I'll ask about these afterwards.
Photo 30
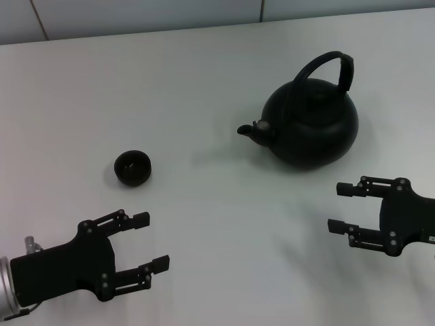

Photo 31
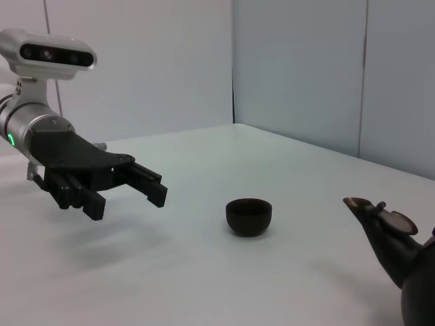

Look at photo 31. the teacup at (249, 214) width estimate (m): 0.049
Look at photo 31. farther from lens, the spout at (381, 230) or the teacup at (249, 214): teacup
